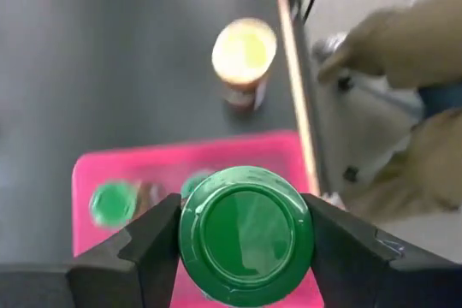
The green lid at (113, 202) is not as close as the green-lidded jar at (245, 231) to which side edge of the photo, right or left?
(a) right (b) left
a
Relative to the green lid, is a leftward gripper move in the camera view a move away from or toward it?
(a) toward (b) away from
a
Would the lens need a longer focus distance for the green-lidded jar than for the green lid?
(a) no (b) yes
a
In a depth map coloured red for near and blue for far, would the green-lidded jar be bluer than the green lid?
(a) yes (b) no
b
